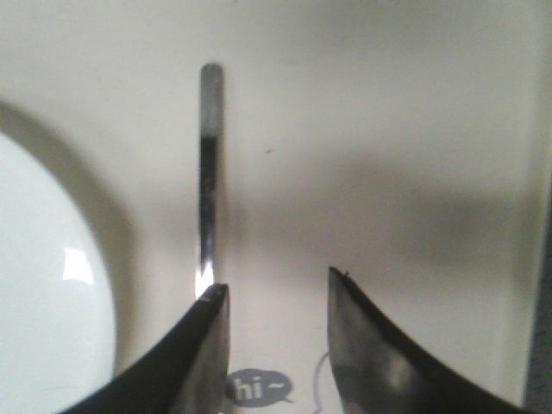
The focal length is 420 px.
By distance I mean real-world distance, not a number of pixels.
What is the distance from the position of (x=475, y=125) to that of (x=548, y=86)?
1.16 inches

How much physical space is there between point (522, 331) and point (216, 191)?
5.67 inches

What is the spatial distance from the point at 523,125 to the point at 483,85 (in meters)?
0.023

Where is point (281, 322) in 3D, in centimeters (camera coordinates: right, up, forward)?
(0.4, -5.5, 18.7)

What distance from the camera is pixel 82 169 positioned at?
0.180 meters

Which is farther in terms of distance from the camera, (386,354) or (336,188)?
(336,188)

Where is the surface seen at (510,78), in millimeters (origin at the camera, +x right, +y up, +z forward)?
(97, 48, 175)

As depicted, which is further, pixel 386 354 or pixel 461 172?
pixel 461 172

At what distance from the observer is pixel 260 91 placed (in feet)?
0.579

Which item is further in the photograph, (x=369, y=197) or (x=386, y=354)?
(x=369, y=197)

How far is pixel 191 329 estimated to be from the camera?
8.7 centimetres

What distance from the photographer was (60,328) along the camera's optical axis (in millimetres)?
183

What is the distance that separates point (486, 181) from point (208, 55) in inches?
4.99

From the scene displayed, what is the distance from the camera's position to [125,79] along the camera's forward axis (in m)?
0.176

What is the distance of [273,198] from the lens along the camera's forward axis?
0.181m

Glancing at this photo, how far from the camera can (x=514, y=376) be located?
18.7 centimetres

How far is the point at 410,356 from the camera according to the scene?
0.076 m
